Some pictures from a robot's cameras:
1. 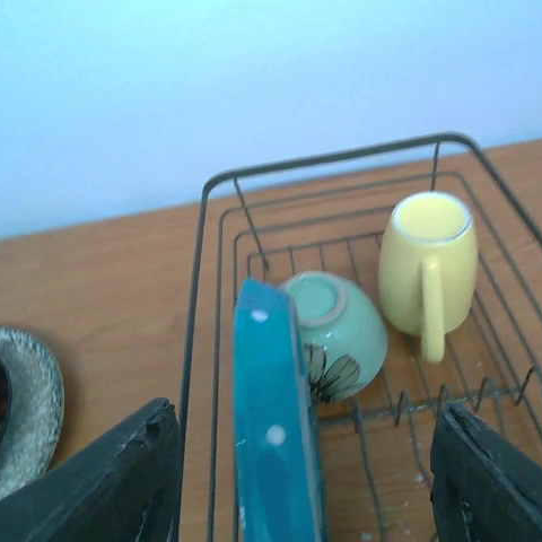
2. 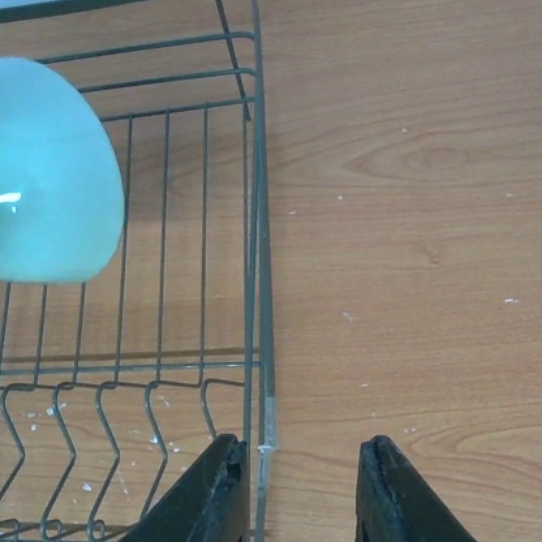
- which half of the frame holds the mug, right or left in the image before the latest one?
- right
